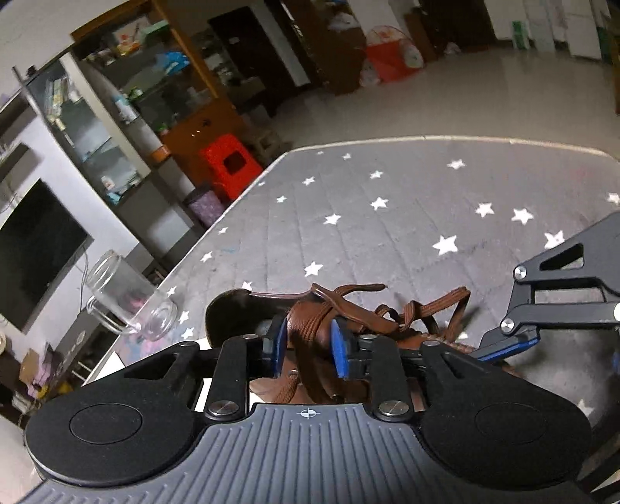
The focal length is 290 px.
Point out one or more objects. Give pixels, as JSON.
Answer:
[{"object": "clear glass jar", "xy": [128, 302]}, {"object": "laces", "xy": [310, 330]}]

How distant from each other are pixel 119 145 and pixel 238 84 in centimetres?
281.3

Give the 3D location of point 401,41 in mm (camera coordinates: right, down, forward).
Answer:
(1146, -2633, 2709)

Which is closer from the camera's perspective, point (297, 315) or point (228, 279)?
point (297, 315)

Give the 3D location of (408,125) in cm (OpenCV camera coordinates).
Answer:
(76.3, -98.6, 196.0)

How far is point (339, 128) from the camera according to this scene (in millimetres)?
2453

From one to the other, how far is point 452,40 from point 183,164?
13.111 ft

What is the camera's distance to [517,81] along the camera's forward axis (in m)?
1.810

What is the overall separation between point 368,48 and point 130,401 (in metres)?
3.864

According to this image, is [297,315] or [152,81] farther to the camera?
[152,81]

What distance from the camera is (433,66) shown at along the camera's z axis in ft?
9.479

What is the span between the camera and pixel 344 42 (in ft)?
9.614

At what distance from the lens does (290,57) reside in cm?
394.7

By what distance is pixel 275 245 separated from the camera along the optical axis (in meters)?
0.411

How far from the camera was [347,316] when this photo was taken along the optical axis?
15.6 cm

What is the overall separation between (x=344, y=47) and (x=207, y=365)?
3.958 m

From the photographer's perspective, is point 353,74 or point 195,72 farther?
point 353,74

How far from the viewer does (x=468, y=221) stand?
278 mm
